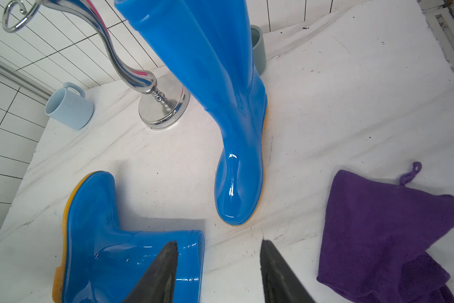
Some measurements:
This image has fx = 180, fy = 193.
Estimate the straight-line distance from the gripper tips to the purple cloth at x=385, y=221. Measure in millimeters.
About 234 millimeters.
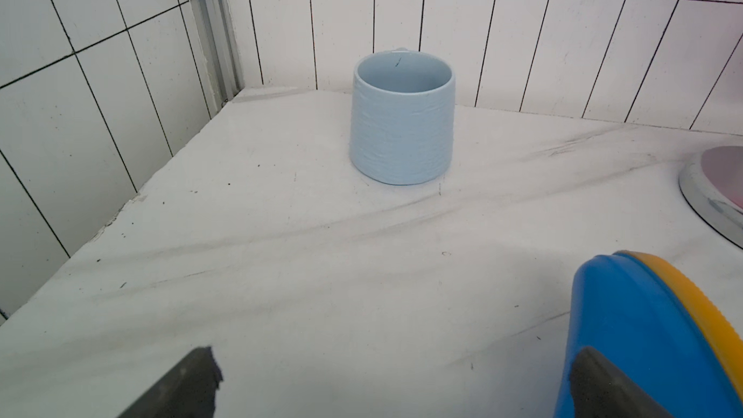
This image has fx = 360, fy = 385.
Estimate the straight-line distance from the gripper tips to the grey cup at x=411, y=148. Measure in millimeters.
About 234 millimeters.
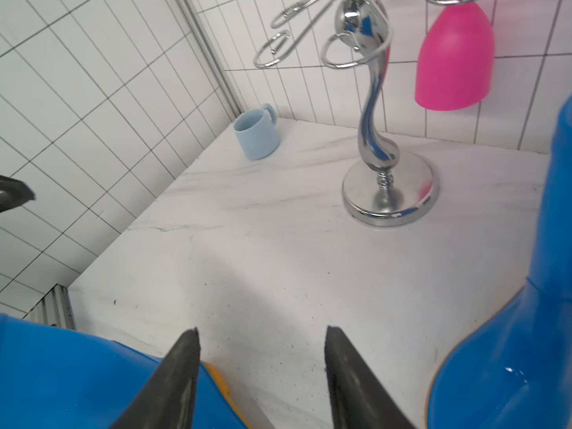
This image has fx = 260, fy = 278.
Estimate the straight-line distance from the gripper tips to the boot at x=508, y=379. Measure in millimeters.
About 254 millimeters.
